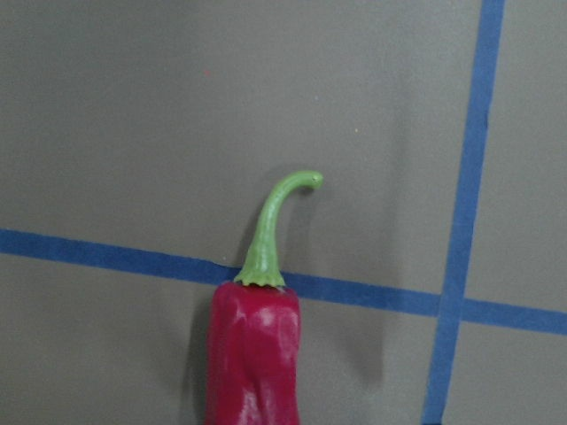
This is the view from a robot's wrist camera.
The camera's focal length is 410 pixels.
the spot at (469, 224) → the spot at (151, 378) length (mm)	147
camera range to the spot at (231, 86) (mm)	169
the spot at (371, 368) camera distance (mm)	170
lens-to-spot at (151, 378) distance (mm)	170
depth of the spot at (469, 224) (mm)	173
